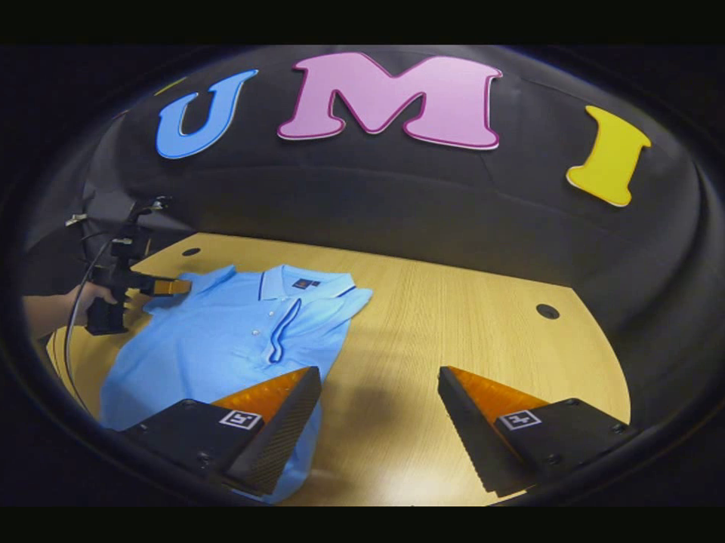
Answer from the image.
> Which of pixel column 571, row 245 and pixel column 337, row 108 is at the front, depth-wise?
Pixel column 337, row 108.
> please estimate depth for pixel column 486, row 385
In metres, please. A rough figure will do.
Approx. 0.10 meters.
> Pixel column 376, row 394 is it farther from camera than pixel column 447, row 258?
Nope.
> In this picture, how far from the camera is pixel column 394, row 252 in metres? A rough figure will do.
Approx. 0.55 meters.
